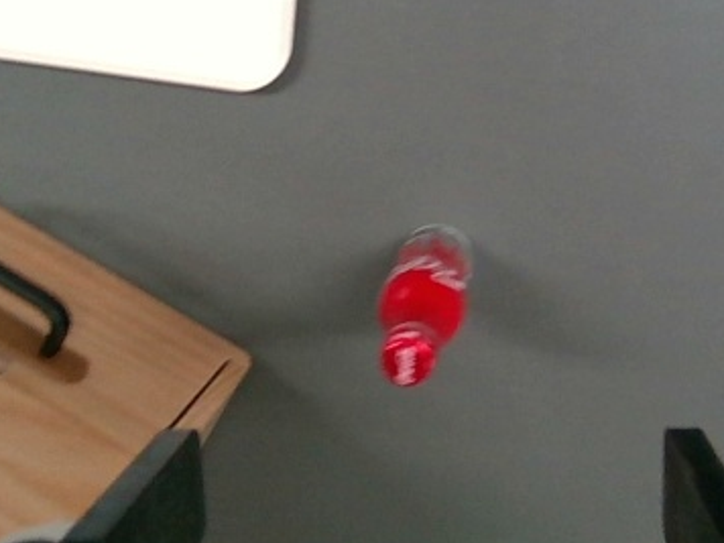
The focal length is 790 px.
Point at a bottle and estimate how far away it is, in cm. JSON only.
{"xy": [417, 308], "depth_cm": 44.9}
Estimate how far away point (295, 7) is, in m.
0.55
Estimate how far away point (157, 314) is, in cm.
57.3
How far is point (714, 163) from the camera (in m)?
0.57
